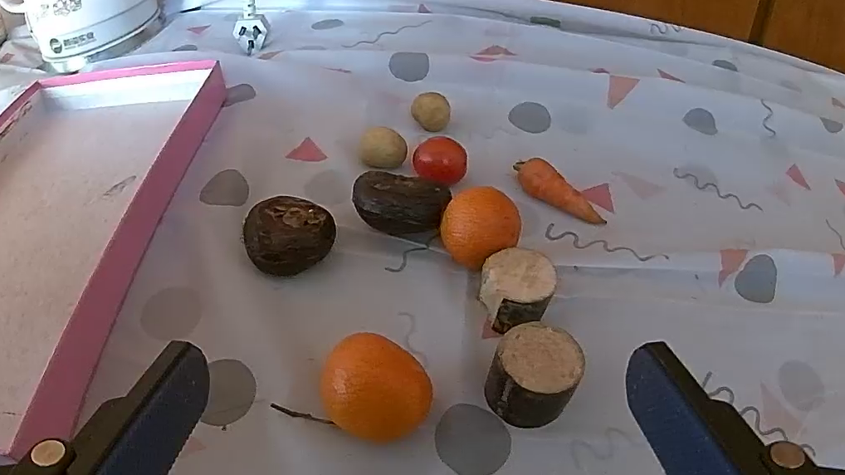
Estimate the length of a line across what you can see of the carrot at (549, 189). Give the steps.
Real span ≈ 5.0 cm
Opposite edges: (520, 161), (583, 222)
Span in pixels = √((583 − 520)² + (222 − 161)²) = 88 px
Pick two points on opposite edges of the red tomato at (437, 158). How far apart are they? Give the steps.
Real span ≈ 3.1 cm
Opposite edges: (414, 151), (466, 168)
Span in pixels = √((466 − 414)² + (168 − 151)²) = 55 px
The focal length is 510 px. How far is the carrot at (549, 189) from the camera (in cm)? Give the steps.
Depth = focal length × real span ÷ span in pixels = 510 × 5.0 ÷ 88 = 29.0 cm
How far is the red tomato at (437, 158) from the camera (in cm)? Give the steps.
Depth = focal length × real span ÷ span in pixels = 510 × 3.1 ÷ 55 = 28.7 cm
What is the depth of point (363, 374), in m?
0.165
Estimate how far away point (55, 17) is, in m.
0.392
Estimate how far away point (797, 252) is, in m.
0.233
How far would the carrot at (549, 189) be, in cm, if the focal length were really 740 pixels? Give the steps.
Depth = focal length × real span ÷ span in pixels = 740 × 5.0 ÷ 88 = 42.0 cm
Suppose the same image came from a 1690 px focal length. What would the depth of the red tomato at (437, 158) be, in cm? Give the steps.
Depth = focal length × real span ÷ span in pixels = 1690 × 3.1 ÷ 55 = 95.3 cm
